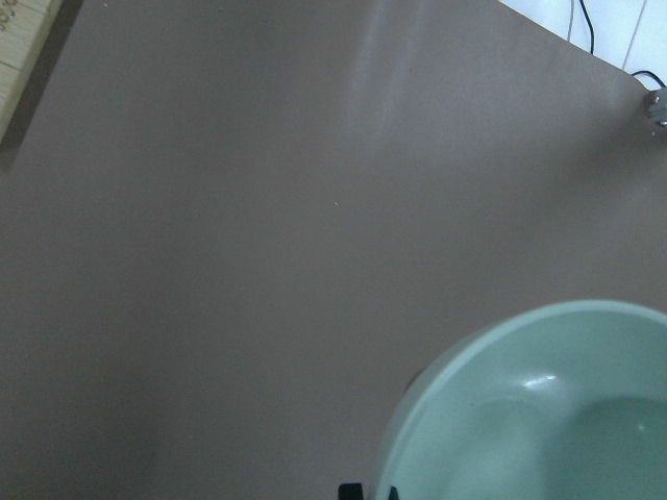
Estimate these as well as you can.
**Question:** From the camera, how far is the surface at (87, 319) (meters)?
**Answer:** 0.373

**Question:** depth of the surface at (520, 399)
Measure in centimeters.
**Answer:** 19.2

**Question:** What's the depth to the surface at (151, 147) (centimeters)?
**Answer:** 38.1

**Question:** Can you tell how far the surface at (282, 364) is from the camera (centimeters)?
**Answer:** 41.6

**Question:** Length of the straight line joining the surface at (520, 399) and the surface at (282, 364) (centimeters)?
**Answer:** 25.6

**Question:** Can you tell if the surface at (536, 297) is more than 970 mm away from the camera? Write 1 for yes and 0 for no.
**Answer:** 0

